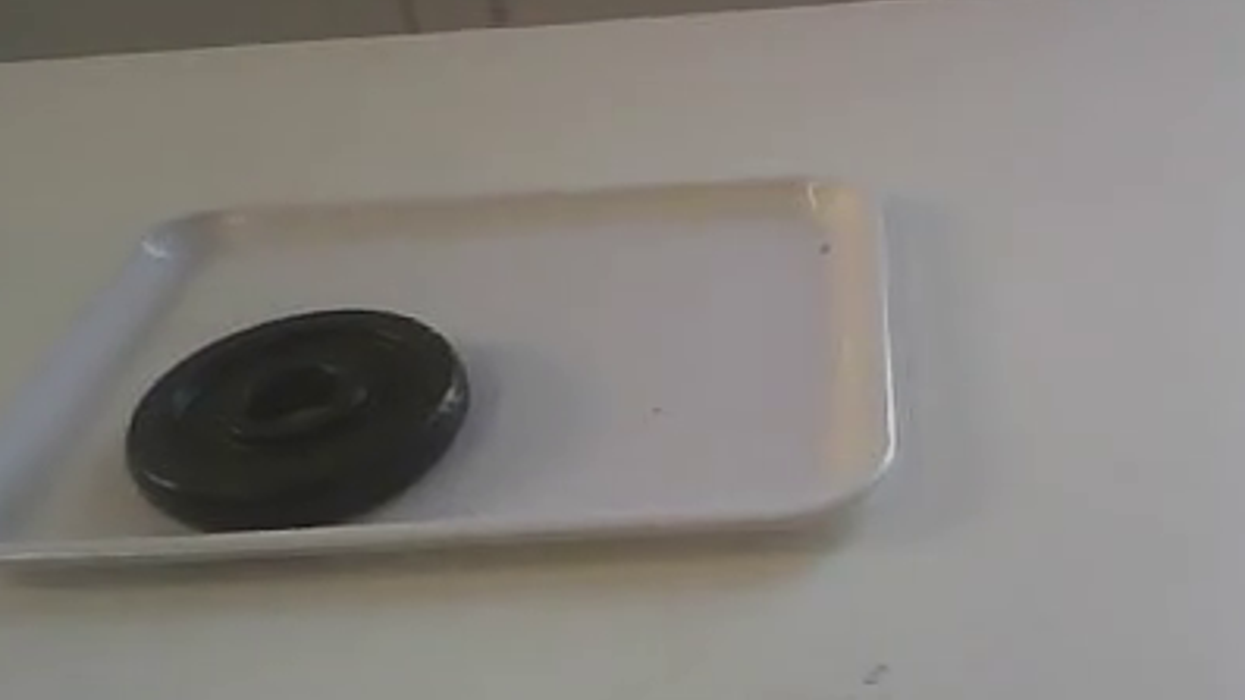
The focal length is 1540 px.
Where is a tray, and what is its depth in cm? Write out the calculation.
Pixel: (656, 343)
Edges: (15, 396), (889, 349)
Size in pixels = √((889 − 15)² + (396 − 349)²) = 875 px
Actual size ≈ 26.1 cm
Depth = focal length × actual size ÷ size in pixels = 1540 × 26.1 ÷ 875 = 45.9 cm
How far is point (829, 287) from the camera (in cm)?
49.3
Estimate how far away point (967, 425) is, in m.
0.425
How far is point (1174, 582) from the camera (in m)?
0.366
